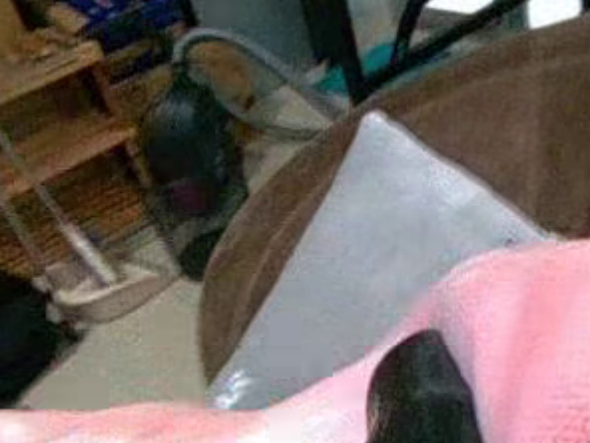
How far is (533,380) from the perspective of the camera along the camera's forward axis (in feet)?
0.212

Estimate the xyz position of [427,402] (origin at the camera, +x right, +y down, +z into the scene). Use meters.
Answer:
(0.012, 0.016, 0.069)

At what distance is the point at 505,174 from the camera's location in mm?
630

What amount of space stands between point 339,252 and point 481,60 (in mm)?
225

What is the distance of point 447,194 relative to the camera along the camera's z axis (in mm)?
574

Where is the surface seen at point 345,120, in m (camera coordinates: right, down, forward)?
(0.046, -0.086, 0.715)

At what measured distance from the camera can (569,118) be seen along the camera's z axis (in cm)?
60.8

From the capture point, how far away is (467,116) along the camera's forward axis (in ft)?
2.136

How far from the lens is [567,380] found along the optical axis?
0.205 ft

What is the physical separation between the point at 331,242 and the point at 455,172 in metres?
0.106

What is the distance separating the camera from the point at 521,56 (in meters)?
0.656

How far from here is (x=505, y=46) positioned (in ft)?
2.221

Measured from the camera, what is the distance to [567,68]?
62.2 centimetres

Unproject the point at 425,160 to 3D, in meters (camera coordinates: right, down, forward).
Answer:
(0.097, -0.045, 0.601)
